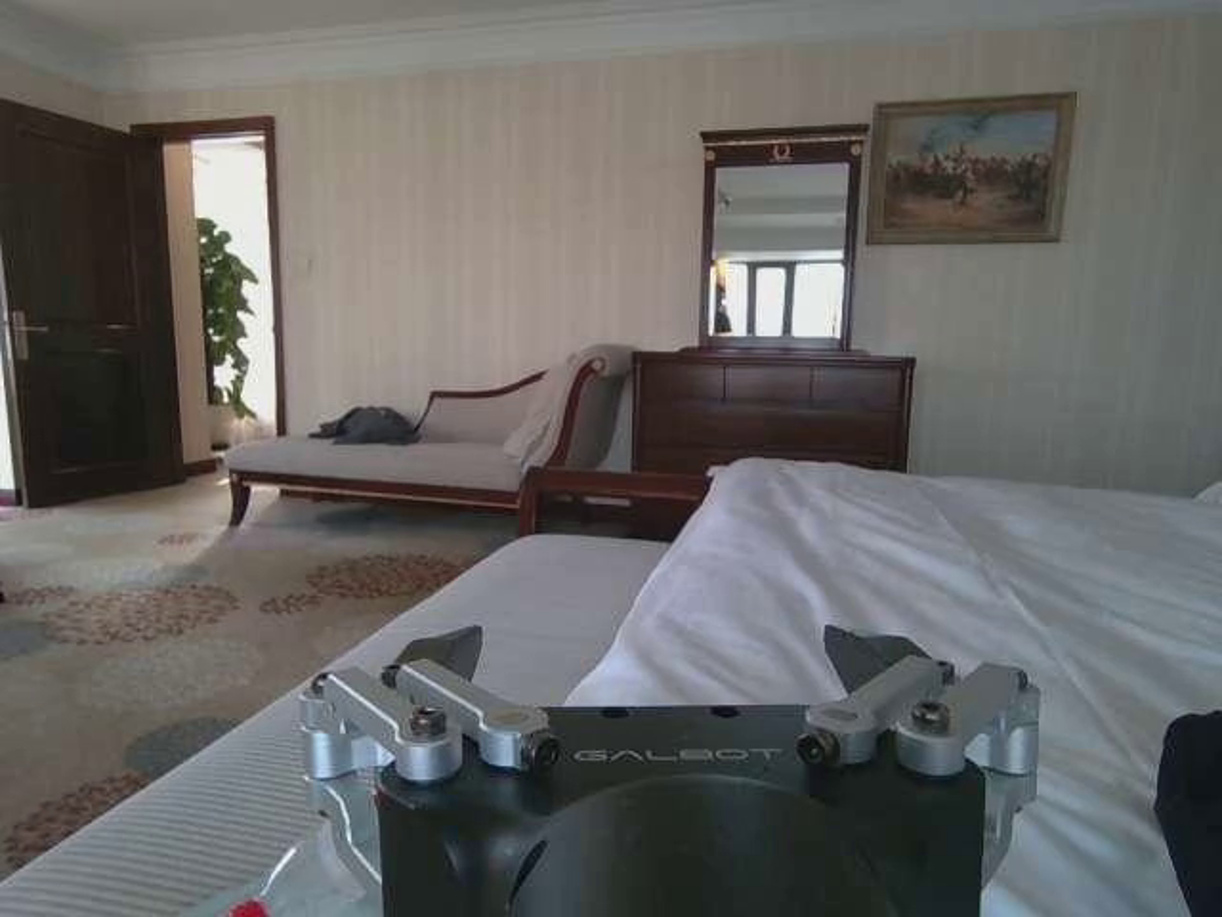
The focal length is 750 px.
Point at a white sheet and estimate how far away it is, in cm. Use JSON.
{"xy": [1083, 587], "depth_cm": 85.2}
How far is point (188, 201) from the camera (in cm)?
441.0
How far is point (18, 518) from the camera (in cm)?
348.9
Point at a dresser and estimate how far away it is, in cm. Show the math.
Position in the image: (711, 405)
Endpoints: (635, 410), (910, 415)
Apparent size = √((910 - 635)² + (415 - 410)²) = 275 px
True size ≈ 112.4 cm
Depth = focal length · true size / apparent size = 750 · 112.4 / 275 = 306.5 cm
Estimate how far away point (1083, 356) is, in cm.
324.3
